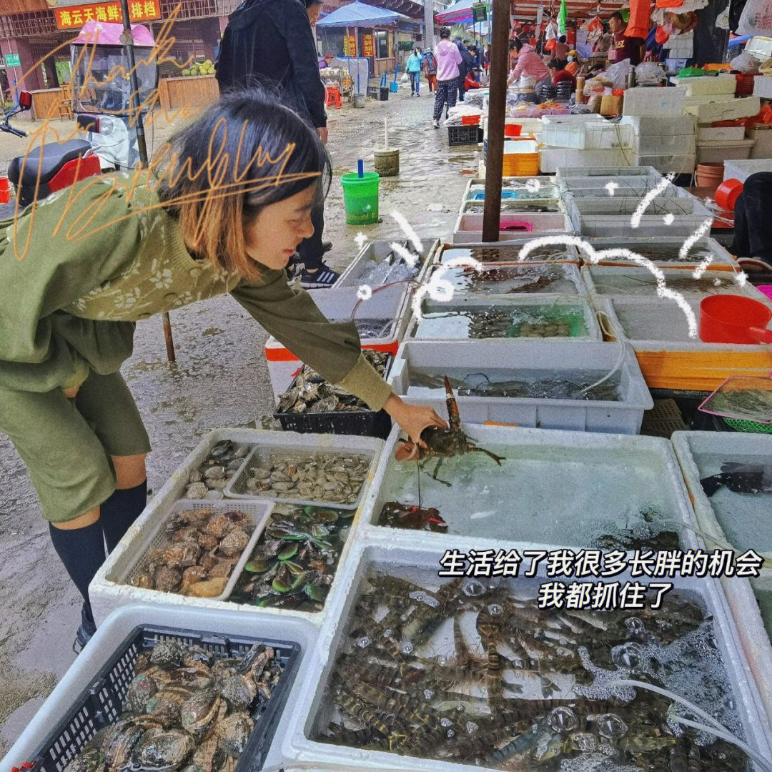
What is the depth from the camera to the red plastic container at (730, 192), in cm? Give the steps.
Opposite edges: (734, 178), (721, 208)
Actual size across the line of sight ≈ 24.4 cm
Size in the image = √((734 - 721)² + (208 - 178)²) = 33 px
Focal length ≈ 610 px
Depth = focal length × actual size / size in the image = 610 × 24.4 / 33 = 451.0 cm
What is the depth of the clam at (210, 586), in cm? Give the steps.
Opposite edges: (187, 592), (225, 585)
Actual size across the line of sight ≈ 10.1 cm
Size in the image = √((225 - 187)² + (592 - 585)²) = 39 px
Depth = focal length × actual size / size in the image = 610 × 10.1 / 39 = 158.0 cm
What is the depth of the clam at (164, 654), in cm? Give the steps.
Opposite edges: (150, 656), (182, 655)
Actual size across the line of sight ≈ 7.4 cm
Size in the image = √((182 - 150)² + (656 - 655)²) = 32 px
Depth = focal length × actual size / size in the image = 610 × 7.4 / 32 = 141.1 cm
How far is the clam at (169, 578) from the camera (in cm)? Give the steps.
Opposite edges: (153, 577), (181, 577)
Actual size across the line of sight ≈ 7.7 cm
Size in the image = 181 - 153 = 28 px
Depth = focal length × actual size / size in the image = 610 × 7.7 / 28 = 167.8 cm
